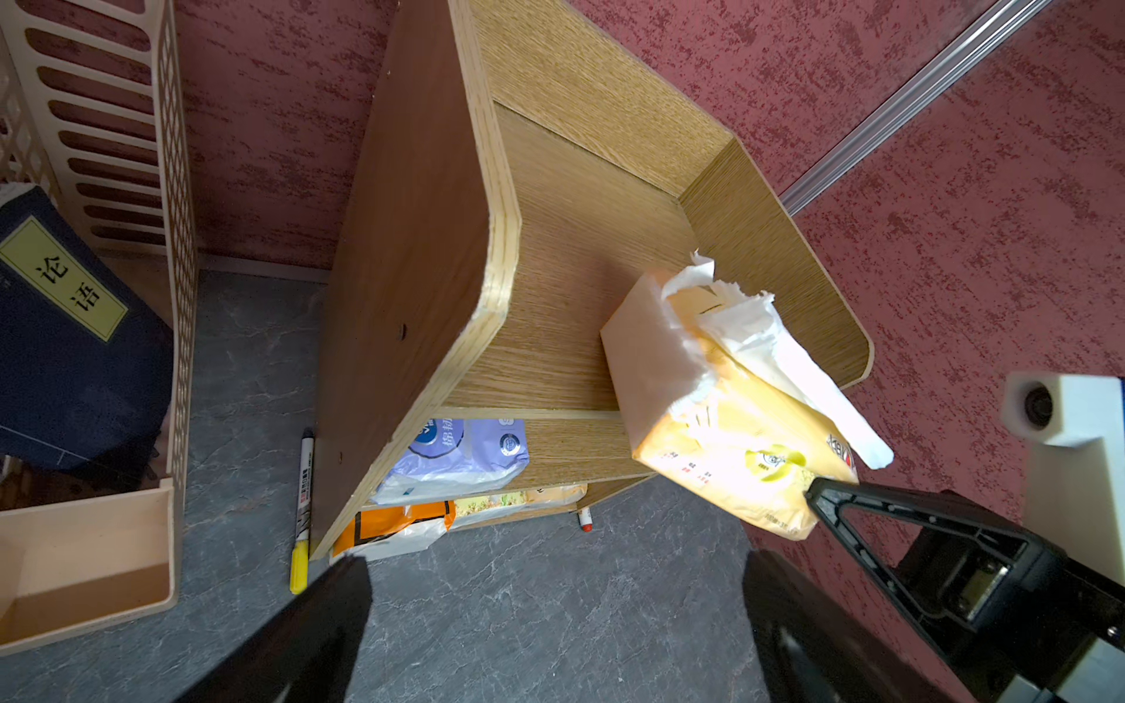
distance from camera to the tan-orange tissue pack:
7.1 in
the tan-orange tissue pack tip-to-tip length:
6.2 in
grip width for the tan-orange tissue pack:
3.5 in
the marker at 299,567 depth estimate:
13.9 in
